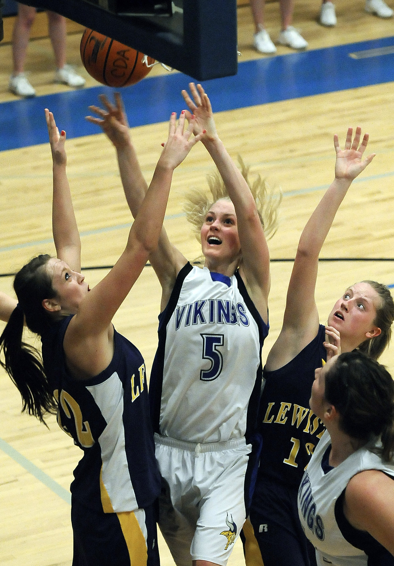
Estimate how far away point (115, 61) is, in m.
7.523
